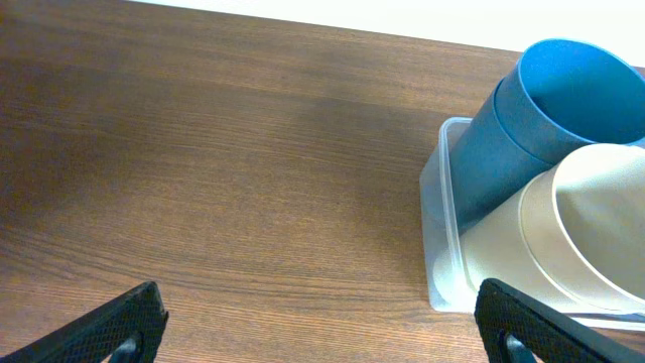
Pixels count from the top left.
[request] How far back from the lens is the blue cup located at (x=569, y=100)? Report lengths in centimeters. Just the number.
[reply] 26.4
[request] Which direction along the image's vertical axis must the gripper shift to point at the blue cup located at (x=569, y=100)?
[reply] up
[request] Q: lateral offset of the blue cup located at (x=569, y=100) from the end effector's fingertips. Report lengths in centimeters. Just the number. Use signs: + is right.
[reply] 20.2
